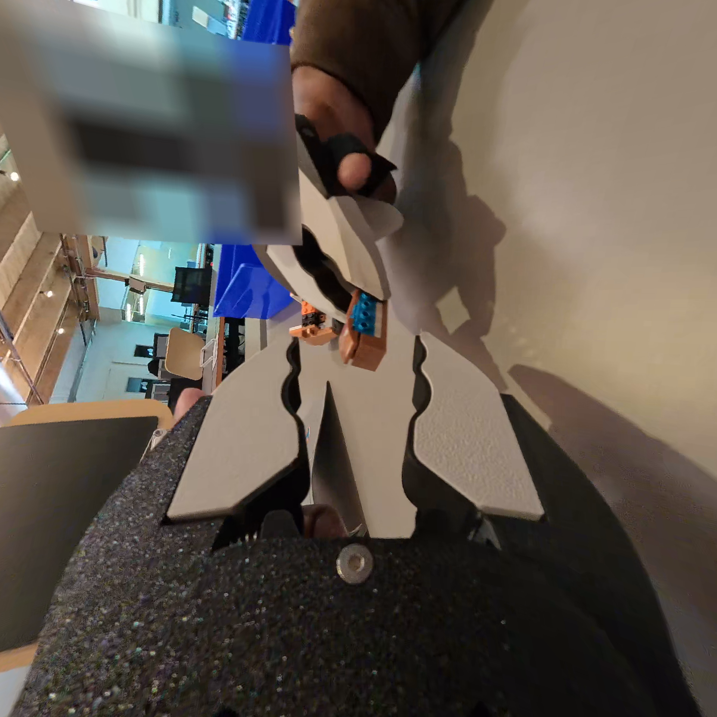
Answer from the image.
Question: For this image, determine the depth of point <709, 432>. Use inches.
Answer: About 4.0 inches from the camera.

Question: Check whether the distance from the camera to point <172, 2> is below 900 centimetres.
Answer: yes

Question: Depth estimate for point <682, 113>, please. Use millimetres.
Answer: It's 117 millimetres away.

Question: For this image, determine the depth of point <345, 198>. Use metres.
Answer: 0.152 metres or so.

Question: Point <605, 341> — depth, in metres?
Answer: About 0.128 metres.

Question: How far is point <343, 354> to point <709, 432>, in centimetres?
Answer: It comes to 13.5 centimetres.

